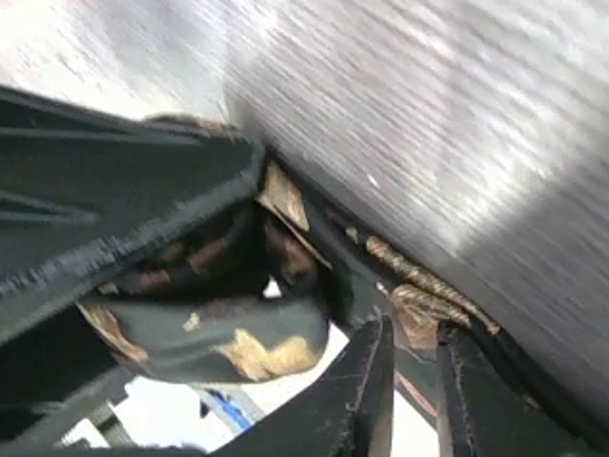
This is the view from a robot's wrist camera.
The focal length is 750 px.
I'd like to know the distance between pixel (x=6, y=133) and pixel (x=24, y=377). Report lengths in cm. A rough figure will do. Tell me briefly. Best guess: 6 cm.
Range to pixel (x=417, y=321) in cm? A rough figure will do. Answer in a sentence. Its depth is about 15 cm.
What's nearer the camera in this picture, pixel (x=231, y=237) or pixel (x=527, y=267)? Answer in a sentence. The nearer one is pixel (x=527, y=267).
